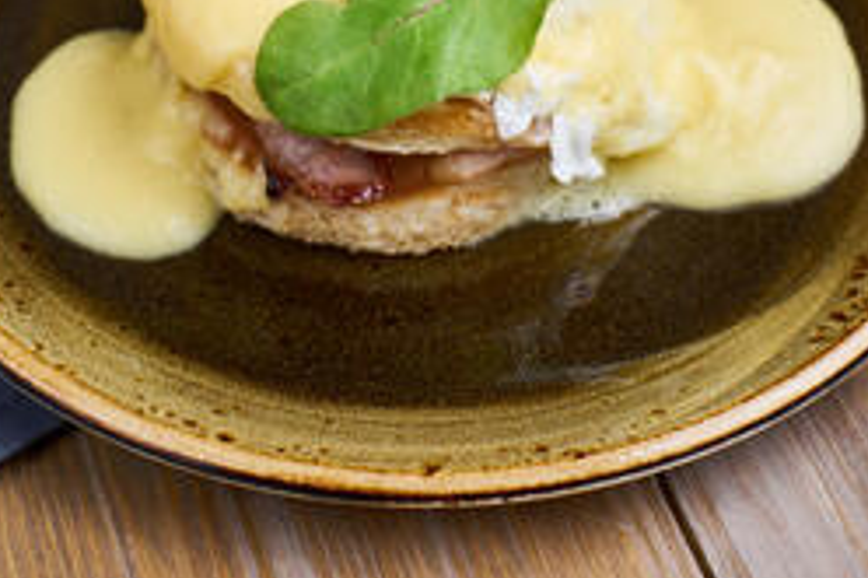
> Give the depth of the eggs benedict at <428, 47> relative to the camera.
571 mm
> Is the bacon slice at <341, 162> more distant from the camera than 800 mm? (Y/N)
N
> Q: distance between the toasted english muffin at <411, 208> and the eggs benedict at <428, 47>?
42 mm
